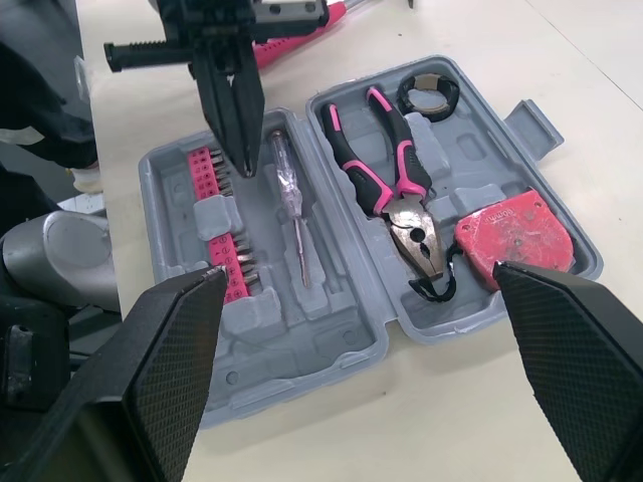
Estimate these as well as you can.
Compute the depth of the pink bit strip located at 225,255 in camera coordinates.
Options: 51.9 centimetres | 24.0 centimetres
24.0 centimetres
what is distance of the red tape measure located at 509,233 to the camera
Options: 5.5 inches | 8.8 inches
8.8 inches
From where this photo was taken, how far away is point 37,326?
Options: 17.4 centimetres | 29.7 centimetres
29.7 centimetres
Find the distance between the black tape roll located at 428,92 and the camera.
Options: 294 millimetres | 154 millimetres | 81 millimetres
294 millimetres
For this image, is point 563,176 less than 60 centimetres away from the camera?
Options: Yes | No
Yes
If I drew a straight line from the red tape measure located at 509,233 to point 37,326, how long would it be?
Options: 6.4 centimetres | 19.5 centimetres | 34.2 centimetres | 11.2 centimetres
34.2 centimetres
